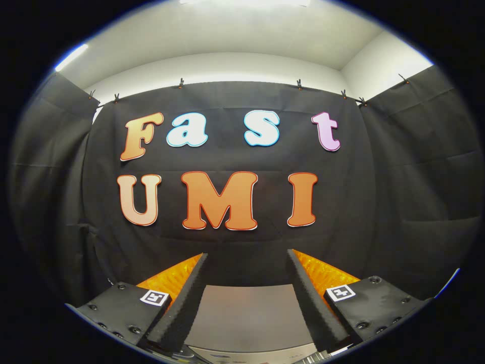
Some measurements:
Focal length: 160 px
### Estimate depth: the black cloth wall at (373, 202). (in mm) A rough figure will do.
836

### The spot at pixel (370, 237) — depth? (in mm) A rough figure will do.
808

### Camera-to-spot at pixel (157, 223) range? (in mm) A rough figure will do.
767

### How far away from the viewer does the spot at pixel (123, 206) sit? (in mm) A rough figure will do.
764

